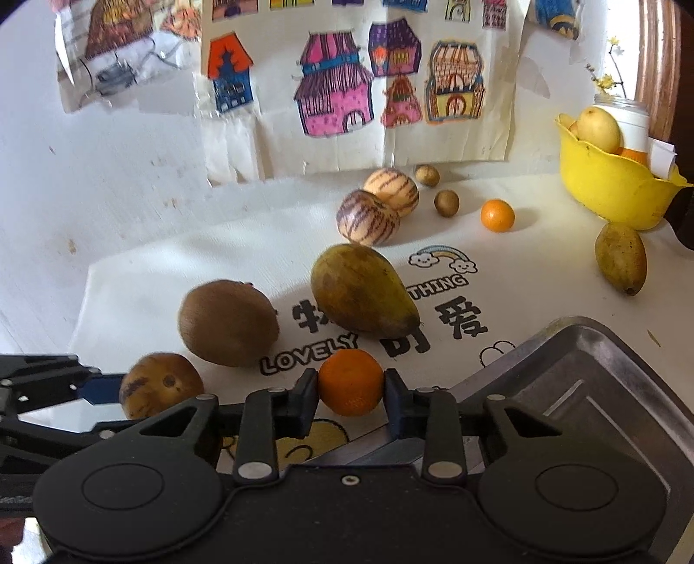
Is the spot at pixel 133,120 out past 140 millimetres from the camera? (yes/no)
yes
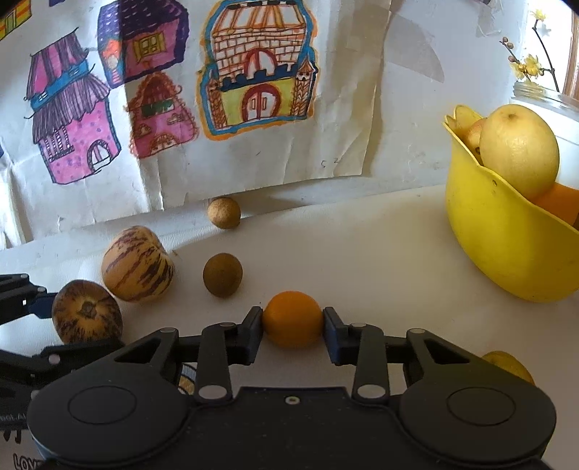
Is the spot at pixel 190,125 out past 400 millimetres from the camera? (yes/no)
no
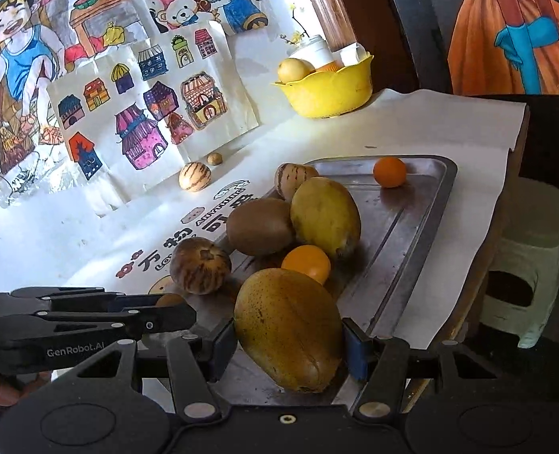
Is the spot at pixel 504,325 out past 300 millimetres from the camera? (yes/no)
yes
